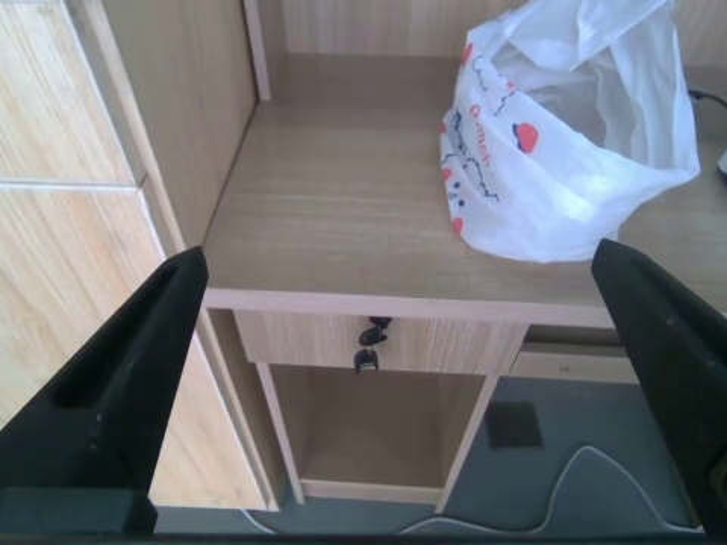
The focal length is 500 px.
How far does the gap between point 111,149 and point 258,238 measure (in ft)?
0.579

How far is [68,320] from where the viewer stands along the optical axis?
517 mm

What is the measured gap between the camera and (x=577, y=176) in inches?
15.97

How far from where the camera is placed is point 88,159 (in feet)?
1.183

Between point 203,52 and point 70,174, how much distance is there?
0.182m

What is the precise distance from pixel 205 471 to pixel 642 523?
0.887 metres

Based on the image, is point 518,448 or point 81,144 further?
point 518,448

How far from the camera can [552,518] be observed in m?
1.022

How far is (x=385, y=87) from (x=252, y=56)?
0.606 feet

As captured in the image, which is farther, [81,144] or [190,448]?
[190,448]

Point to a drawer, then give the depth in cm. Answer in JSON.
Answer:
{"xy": [376, 339], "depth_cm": 49.3}

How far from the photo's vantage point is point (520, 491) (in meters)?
1.057

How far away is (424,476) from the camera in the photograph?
94.0 centimetres

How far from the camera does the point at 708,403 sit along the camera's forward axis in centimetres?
8.6

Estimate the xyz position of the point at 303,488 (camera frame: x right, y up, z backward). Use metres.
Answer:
(-0.116, -0.429, -0.969)

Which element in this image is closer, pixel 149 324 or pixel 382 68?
pixel 149 324

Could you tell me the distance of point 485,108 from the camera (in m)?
0.480

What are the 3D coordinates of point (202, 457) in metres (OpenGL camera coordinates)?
(-0.254, -0.296, -0.775)
